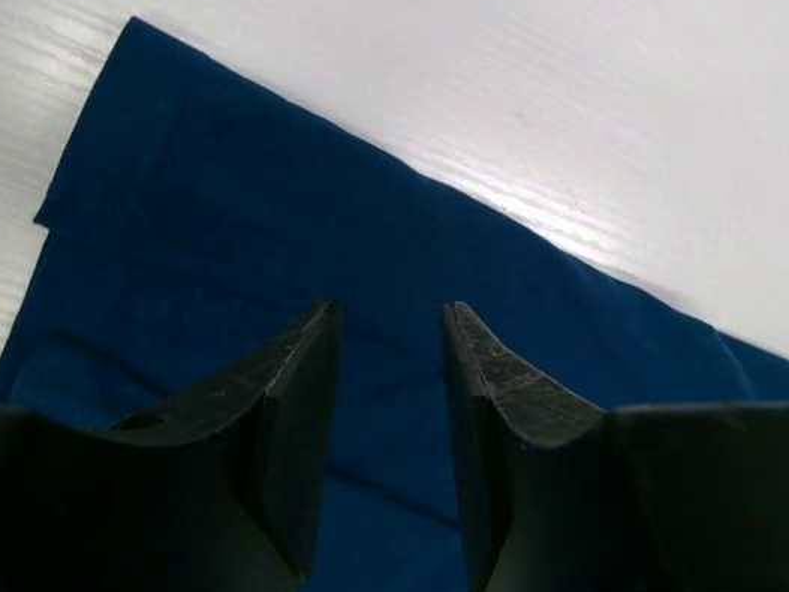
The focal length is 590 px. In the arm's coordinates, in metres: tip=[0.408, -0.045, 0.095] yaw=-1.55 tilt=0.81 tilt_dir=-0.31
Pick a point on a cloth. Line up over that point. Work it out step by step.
Cloth: pixel (208, 209)
Where the gripper would land: (330, 266)
Error right in the picture: about -0.043 m
Error up in the picture: about 0.024 m
Picture right, in the arm's axes = (cos(yaw), sin(yaw)) = (cos(-1.55), sin(-1.55)) = (0.021, -1.000)
Picture up, in the arm's axes = (-sin(yaw), cos(yaw)) = (1.000, 0.021)
Move = error right * picture right + error up * picture up = -0.043 * (0.021, -1.000) + 0.024 * (1.000, 0.021) = (0.023, 0.044) m
Goal = tip + move = (0.408, -0.045) + (0.023, 0.044) = (0.431, -0.001) m
Length of the move = sqrt(0.023^2 + 0.044^2) = 0.050 m
Already lined up (within 0.02 m)? 0.050 >= 0.02, so no
